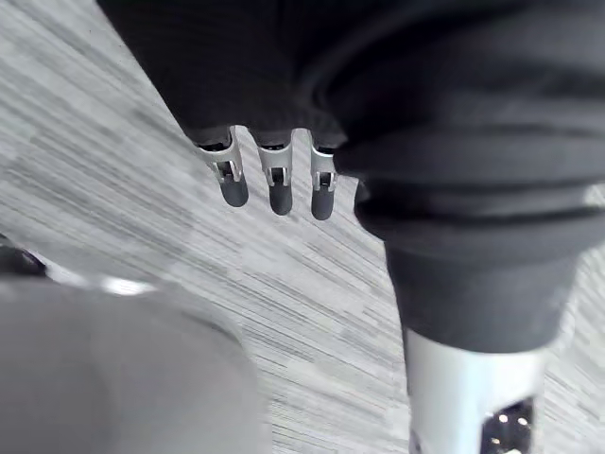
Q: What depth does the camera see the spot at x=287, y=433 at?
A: 25.6 inches.
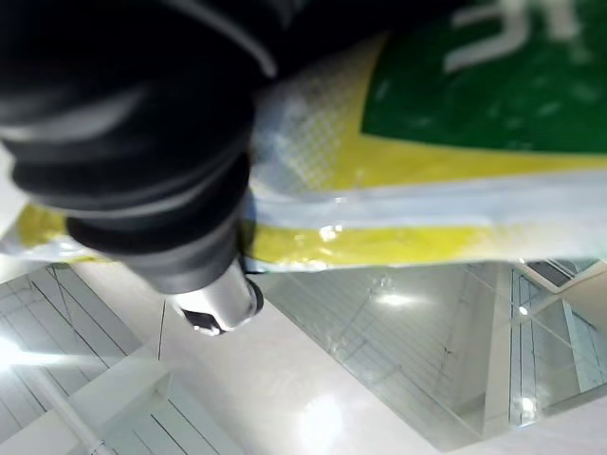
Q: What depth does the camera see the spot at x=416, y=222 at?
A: 2.4 inches.
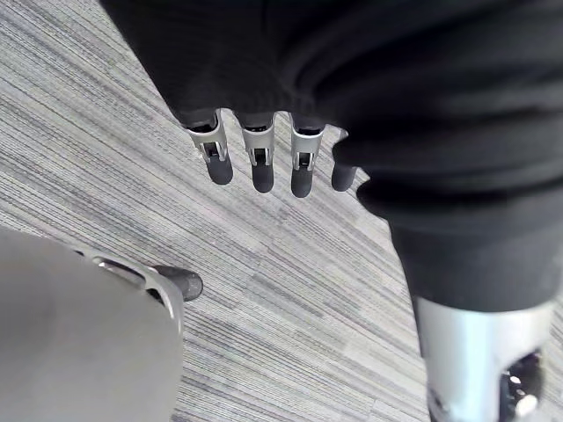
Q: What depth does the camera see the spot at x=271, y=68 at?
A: 2.5 inches.
